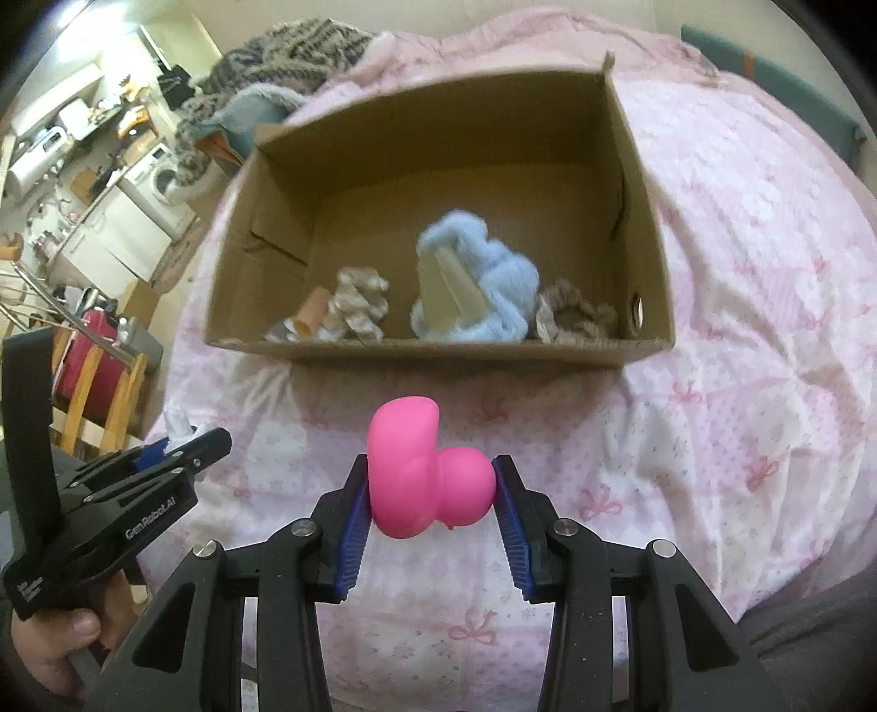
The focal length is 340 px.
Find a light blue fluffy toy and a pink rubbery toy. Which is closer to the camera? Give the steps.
Light blue fluffy toy: at (507, 277), depth ≈ 17.0 cm
Pink rubbery toy: at (418, 483), depth ≈ 9.1 cm
Depths: 9.1 < 17.0
Answer: pink rubbery toy
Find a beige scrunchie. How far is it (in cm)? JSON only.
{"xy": [598, 322], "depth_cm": 20.6}
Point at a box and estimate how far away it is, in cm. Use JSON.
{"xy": [534, 151], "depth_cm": 22.2}
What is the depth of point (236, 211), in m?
0.211
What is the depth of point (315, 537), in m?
0.072
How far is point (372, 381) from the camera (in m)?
0.246
